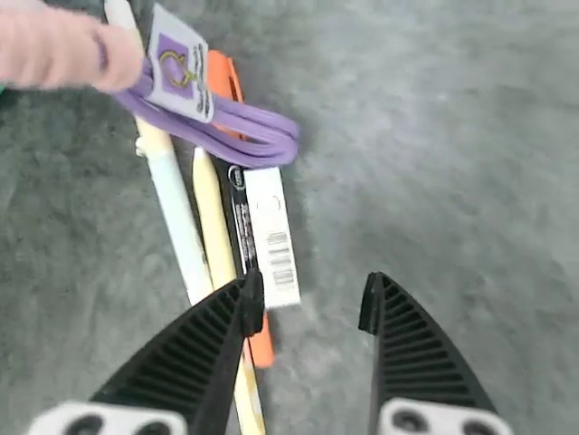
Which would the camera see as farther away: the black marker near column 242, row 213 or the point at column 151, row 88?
black marker near column 242, row 213
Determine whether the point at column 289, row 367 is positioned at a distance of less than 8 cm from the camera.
nope
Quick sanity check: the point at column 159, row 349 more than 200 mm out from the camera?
nope
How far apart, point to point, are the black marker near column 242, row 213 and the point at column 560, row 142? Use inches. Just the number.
6.3
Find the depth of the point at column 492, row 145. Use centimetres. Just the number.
20.2
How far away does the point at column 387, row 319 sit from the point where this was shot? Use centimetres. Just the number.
10.8
